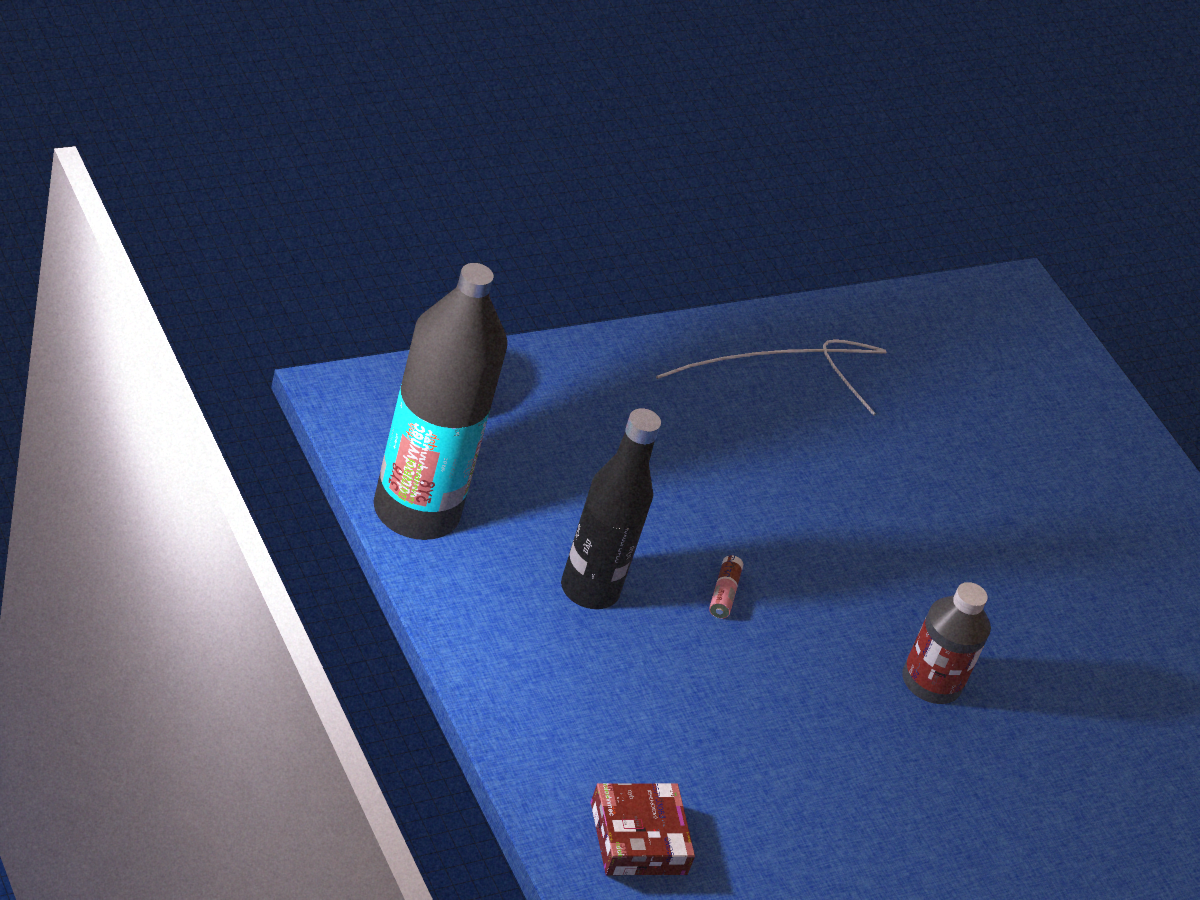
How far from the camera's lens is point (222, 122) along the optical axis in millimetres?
4179

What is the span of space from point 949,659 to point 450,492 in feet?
1.662

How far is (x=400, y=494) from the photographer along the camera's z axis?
8.973 feet

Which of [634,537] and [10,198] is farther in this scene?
[10,198]

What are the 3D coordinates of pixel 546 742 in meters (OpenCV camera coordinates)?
(-0.050, 0.271, 2.621)

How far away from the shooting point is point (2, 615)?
3001 millimetres

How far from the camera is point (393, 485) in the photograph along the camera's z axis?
2736 mm

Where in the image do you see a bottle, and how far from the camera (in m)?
(613, 518), 2.668 m

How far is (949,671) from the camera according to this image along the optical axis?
2734mm

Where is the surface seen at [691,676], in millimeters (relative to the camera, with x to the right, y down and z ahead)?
(88, 218, 2720)

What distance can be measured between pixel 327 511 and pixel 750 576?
3.192 ft

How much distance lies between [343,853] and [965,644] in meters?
0.777

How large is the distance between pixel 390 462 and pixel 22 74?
1665 mm

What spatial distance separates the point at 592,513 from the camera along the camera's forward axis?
8.793 ft

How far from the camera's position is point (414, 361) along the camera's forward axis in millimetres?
2637

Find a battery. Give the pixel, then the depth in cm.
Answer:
[726, 586], 278.7 cm

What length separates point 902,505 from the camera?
116.48 inches

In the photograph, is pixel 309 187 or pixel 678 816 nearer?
pixel 678 816

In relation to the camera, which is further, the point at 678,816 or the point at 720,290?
the point at 720,290
